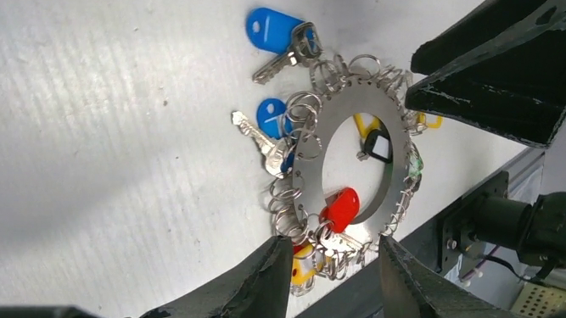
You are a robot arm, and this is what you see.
gripper tip distance to the silver key at (304, 52) - 0.14m
the red tag at (341, 211) fingertip range - 0.13m
